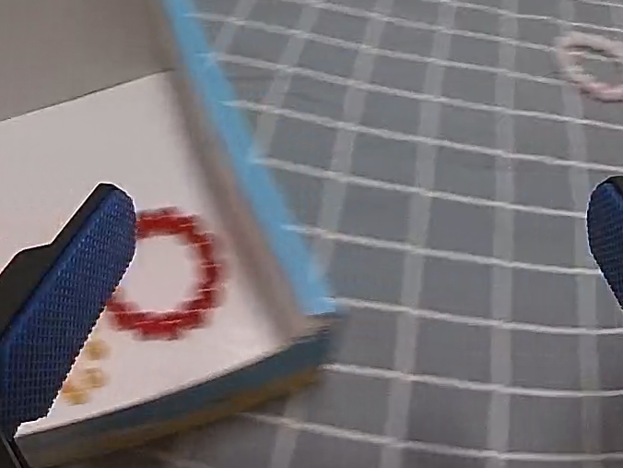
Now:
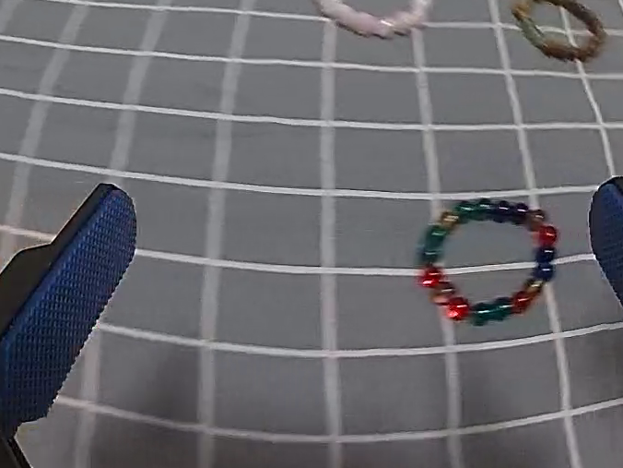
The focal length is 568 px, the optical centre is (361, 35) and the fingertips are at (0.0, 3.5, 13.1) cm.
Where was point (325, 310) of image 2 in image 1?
[580, 306]
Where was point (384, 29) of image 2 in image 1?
[614, 95]
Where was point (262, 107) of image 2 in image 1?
[531, 148]
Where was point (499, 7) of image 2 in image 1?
out of view
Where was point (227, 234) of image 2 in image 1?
[515, 243]
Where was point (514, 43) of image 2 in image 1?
out of view
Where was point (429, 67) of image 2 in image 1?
out of view
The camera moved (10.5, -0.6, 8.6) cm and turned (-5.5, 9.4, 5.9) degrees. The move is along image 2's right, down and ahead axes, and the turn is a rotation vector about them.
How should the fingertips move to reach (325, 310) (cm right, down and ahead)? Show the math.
Same point in image 1: (580, 306)
Lens distortion: too large to triangulate
Depth by eye ≈ 21.6 cm
Right of the camera ≈ -1.5 cm
Down from the camera ≈ 11.4 cm
Offset = (right, down, depth) − fingertips = (-1.5, 11.4, 21.6) − (0.0, 3.5, 13.1) = (-1.5, 7.9, 8.5) cm
Between the fingers? no
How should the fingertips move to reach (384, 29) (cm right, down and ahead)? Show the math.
Same point in image 1: (614, 95)
Lens distortion: too large to triangulate
Depth by eye ≈ 31.9 cm
Right of the camera = (x − centre x) × depth / focal length = (384 − 361) × 31.9 / 568 = 1.3 cm
Down from the camera = (y − centre y) × depth / focal length = (29 − 35) × 31.9 / 568 = -0.3 cm
Offset = (right, down, depth) − fingertips = (1.3, -0.3, 31.9) − (0.0, 3.5, 13.1) = (1.3, -3.8, 18.8) cm
Between the fingers? no
